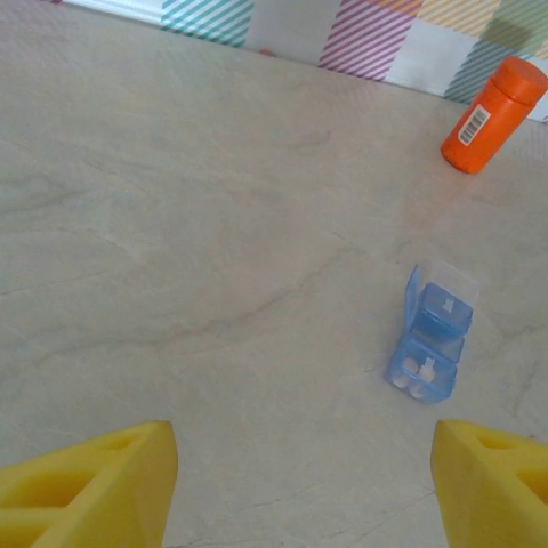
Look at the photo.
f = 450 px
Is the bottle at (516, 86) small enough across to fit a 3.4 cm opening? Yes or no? no
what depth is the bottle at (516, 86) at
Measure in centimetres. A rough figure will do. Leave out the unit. 41
